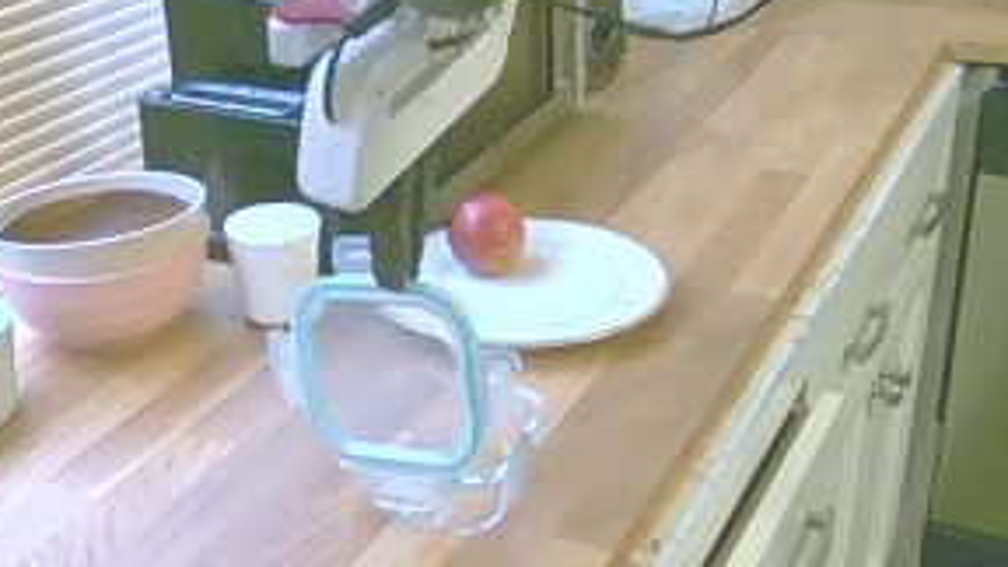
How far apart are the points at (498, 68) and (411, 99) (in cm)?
12.2
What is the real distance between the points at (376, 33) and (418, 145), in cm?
7.9
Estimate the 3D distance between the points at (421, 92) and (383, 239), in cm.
10.6
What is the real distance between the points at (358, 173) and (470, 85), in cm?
13.7
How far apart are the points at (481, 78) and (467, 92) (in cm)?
2.0
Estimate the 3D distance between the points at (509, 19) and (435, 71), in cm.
8.8
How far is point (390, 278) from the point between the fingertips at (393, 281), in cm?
1.0
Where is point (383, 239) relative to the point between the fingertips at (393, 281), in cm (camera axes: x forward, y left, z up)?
-2.8, 0.7, 2.4
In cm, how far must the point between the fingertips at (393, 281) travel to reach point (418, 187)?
7.0
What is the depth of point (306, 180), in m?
0.688
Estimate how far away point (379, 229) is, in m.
0.791
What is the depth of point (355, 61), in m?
0.666
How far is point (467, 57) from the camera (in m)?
0.764
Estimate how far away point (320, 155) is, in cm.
67.7
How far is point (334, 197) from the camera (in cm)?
68.5
